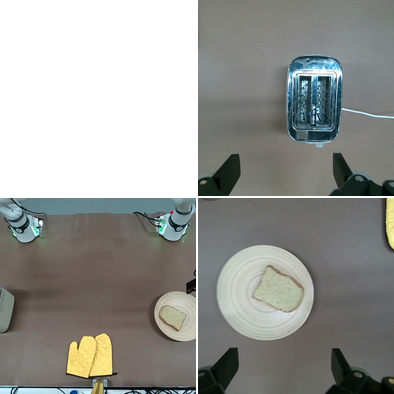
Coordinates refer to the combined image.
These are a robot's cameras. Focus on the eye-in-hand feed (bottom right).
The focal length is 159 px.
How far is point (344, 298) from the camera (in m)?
0.547
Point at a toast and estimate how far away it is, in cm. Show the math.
Pixel: (279, 289)
Edge pixels: (260, 281), (301, 301)
Size in pixels = √((301 - 260)² + (301 - 281)²) = 46 px
True size ≈ 14.4 cm
Distance = focal length · true size / size in pixels = 159 · 14.4 / 46 = 49.8 cm
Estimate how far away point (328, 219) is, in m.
0.501
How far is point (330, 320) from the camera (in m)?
0.559
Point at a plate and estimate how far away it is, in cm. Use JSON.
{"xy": [240, 304], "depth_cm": 52.1}
